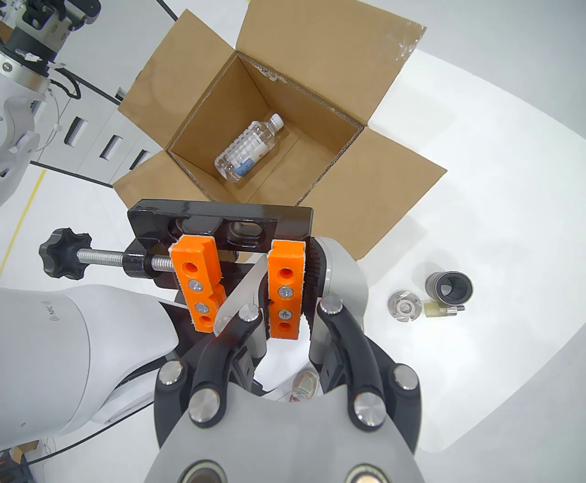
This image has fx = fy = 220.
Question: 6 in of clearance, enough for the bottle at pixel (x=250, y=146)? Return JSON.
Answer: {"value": true}

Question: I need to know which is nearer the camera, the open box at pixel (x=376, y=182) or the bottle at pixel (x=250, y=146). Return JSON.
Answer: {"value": "open box"}

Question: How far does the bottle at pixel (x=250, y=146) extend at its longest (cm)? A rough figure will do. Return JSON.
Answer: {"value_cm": 19}

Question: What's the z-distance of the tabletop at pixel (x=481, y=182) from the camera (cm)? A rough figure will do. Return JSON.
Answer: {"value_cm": 38}

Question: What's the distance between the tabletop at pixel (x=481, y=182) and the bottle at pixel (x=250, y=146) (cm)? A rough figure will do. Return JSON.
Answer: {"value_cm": 46}

